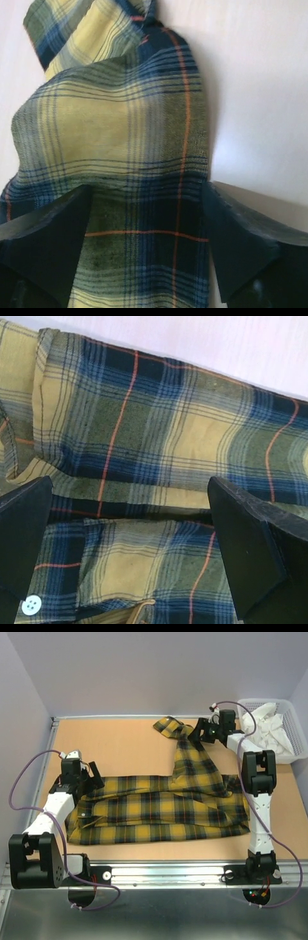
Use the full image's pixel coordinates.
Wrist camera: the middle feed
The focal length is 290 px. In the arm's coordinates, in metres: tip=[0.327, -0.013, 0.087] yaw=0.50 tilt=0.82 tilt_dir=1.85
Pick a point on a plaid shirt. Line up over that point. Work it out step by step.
Plaid shirt: pixel (145, 417)
Spot straight below the gripper: (112, 464)
Error right in the image ≈ 0.024 m
Error up in the image ≈ 0.035 m
Image right, in the arm's axes = (cos(yaw), sin(yaw)) = (cos(0.50), sin(0.50)) = (0.878, 0.479)
Image up, in the arm's axes = (-sin(yaw), cos(yaw)) = (-0.479, 0.878)
Move = error right × image right + error up × image up = 0.024 × (0.878, 0.479) + 0.035 × (-0.479, 0.878) = (0.004, 0.042) m
Target = tip + move = (0.327, -0.013) + (0.004, 0.042) = (0.331, 0.029) m
Distance to move = √(0.004² + 0.042²) = 0.042 m
Lined up to begin with (within 0.02 m)? 0.042 ≥ 0.02, so no
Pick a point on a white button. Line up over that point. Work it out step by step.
White button: pixel (31, 605)
Spot straight below the gripper: (112, 464)
Error right in the image ≈ -0.058 m
Error up in the image ≈ -0.090 m
Image right, in the arm's axes = (cos(yaw), sin(yaw)) = (cos(0.50), sin(0.50)) = (0.878, 0.479)
Image up, in the arm's axes = (-sin(yaw), cos(yaw)) = (-0.479, 0.878)
Move = error right × image right + error up × image up = -0.058 × (0.878, 0.479) + (-0.090) × (-0.479, 0.878) = (-0.008, -0.107) m
Target = tip + move = (0.327, -0.013) + (-0.008, -0.107) = (0.319, -0.120) m
Distance to move = √((-0.008)² + (-0.107)²) = 0.107 m
Lined up to begin with (within 0.02 m)? 0.107 ≥ 0.02, so no
